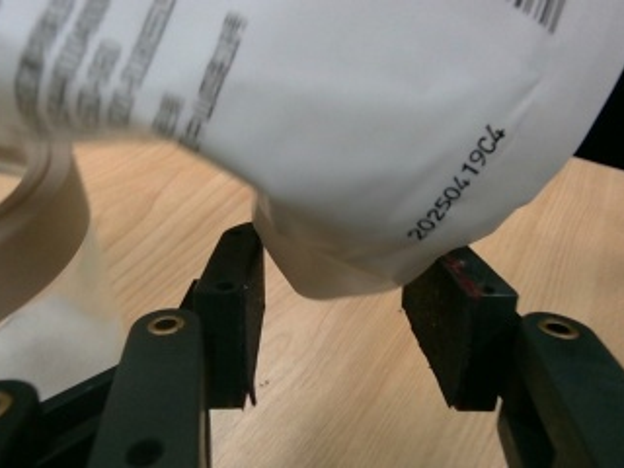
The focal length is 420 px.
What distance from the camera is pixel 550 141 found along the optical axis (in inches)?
2.47

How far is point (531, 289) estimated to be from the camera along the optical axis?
21.0cm

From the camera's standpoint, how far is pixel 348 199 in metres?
0.063

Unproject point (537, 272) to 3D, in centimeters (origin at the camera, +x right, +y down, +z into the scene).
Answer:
(11.5, 2.0, 22.1)

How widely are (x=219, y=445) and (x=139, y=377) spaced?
0.094 metres

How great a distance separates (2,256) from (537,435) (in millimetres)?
94

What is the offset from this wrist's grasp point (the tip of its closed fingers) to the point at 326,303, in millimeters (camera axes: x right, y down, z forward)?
(1, 23, 77)

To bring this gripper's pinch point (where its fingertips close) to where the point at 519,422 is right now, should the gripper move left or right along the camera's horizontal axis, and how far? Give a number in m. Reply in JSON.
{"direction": "right", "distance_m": 0.030}

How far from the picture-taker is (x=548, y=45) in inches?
2.29

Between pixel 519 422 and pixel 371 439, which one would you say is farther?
pixel 371 439

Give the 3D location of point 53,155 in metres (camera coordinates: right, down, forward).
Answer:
(-0.059, -0.018, 0.094)

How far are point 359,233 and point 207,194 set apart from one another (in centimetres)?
20.2

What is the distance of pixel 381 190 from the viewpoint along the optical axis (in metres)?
0.063

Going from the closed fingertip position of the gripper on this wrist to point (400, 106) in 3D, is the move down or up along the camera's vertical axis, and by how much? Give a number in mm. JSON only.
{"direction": "up", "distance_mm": 25}

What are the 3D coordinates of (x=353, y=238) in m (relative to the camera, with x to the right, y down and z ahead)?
(0.007, 0.001, 0.069)

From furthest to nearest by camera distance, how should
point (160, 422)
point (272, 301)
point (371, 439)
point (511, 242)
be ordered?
1. point (511, 242)
2. point (272, 301)
3. point (371, 439)
4. point (160, 422)

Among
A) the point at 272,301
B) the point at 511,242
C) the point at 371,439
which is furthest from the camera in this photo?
the point at 511,242

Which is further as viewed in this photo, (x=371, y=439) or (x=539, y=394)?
(x=371, y=439)

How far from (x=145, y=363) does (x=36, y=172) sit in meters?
0.055

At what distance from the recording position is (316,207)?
0.209 ft

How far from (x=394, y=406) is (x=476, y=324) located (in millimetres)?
93

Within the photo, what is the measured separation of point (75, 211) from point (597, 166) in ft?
1.184

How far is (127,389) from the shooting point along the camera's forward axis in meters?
0.055

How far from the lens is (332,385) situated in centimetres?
15.8

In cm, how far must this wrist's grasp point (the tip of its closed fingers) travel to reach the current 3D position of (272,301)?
8.2

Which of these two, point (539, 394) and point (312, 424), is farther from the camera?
point (312, 424)

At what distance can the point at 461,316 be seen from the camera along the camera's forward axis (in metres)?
0.075
